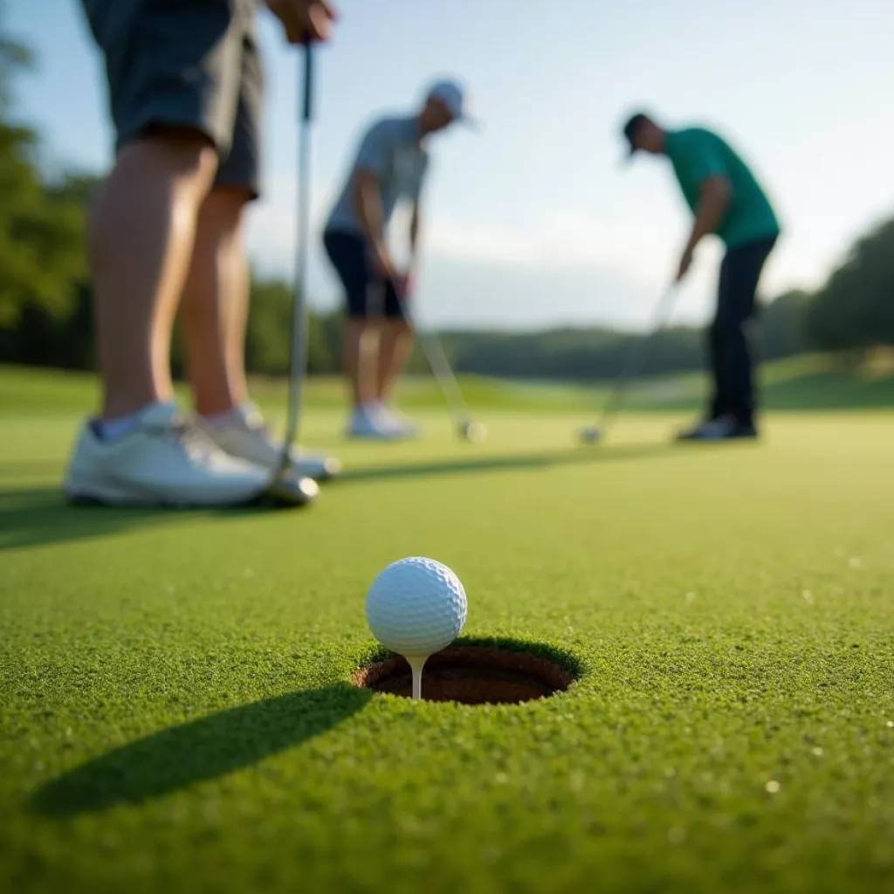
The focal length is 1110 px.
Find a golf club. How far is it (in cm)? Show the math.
Location: (299, 316)
Endpoints: (290, 505), (309, 45)
Span in the image = √((309 − 290)² + (505 − 45)²) = 460 px
Physical span ≈ 65.1 cm
Distance from the camera = focal length × physical span / span in the image = 1110 × 65.1 / 460 = 157.1 cm
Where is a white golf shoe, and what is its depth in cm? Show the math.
Location: (159, 465)
Endpoints: (72, 459), (271, 474)
Span in the image = √((271 − 72)² + (474 − 459)²) = 200 px
Physical span ≈ 27.4 cm
Distance from the camera = focal length × physical span / span in the image = 1110 × 27.4 / 200 = 152.1 cm
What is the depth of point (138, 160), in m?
1.460
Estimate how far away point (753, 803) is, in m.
0.736
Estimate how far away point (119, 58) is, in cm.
146.7
